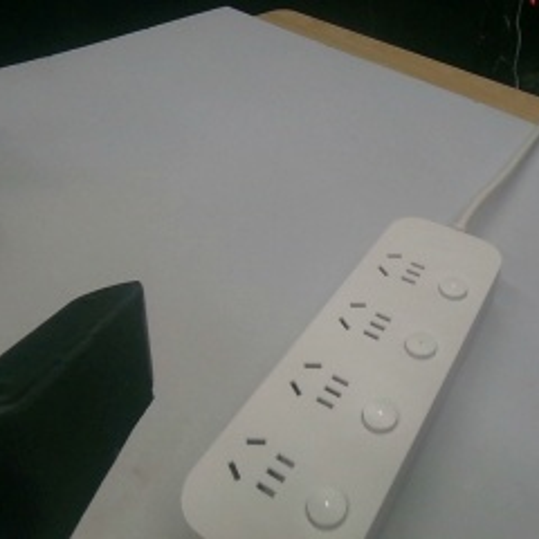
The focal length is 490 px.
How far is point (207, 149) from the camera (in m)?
0.404
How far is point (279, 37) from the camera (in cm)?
58.9
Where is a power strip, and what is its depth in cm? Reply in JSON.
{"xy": [355, 380], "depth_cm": 21.2}
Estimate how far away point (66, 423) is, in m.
0.066
